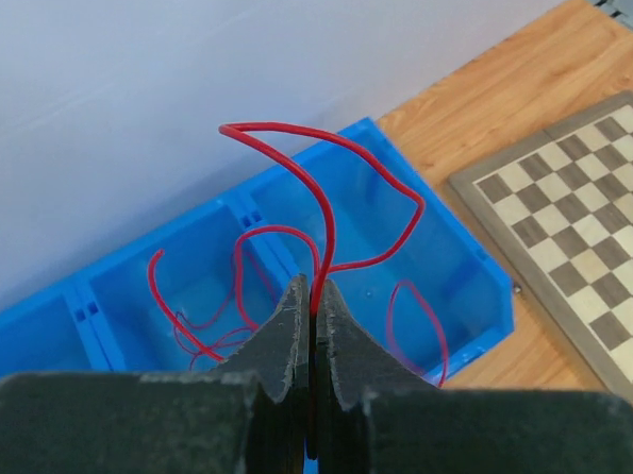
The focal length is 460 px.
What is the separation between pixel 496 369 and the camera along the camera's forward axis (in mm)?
456

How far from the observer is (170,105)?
35.4cm

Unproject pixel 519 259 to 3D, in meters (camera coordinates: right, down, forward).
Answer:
(0.213, 0.024, 0.481)

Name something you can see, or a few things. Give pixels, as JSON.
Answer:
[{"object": "red cable", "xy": [330, 226]}]

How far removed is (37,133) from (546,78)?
0.607m

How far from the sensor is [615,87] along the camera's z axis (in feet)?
2.007

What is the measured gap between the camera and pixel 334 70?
1.488 feet

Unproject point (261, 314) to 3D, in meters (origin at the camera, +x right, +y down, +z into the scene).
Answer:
(-0.057, 0.079, 0.475)

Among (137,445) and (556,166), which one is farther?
(556,166)

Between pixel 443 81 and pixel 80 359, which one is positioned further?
pixel 443 81

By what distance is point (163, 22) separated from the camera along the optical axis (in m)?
0.297

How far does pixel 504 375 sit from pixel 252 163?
1.095 ft

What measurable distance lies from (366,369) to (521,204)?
486mm

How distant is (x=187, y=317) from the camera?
474 millimetres

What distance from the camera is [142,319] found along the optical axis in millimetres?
463

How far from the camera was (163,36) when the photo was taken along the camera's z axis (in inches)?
11.99

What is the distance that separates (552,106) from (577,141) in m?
0.078

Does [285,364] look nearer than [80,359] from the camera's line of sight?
Yes
